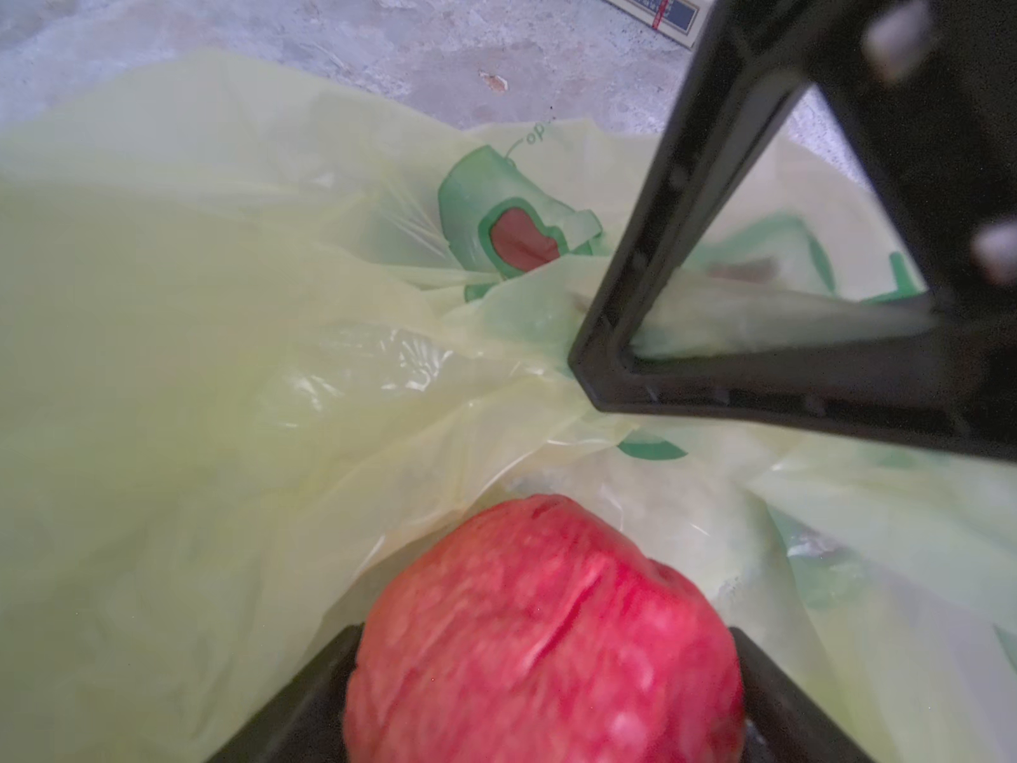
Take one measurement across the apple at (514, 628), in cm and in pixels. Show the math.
True span ≈ 6.1 cm
Edge pixels: (365, 628), (725, 628)
Span in the image = 725 − 365 = 360 px
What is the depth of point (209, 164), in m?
0.128
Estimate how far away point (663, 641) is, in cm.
6.7
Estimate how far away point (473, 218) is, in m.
0.138
